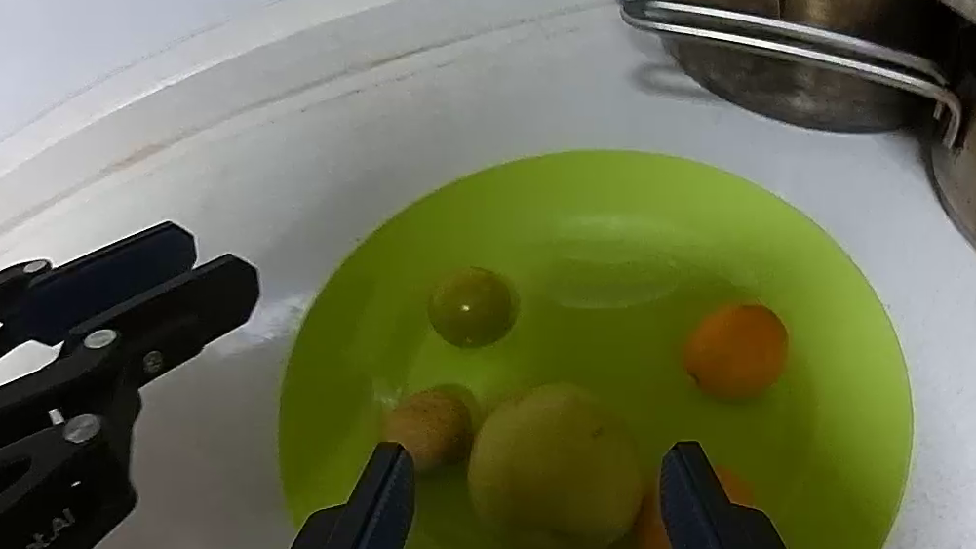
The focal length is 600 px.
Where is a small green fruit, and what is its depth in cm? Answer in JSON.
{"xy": [470, 305], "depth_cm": 21.2}
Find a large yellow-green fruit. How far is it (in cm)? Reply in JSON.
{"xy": [552, 471], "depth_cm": 14.6}
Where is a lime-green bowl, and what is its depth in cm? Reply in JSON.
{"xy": [723, 228], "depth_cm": 24.2}
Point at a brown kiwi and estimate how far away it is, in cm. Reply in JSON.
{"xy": [430, 421], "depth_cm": 18.3}
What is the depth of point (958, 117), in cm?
22.1
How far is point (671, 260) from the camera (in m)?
0.24
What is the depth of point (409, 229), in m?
0.25
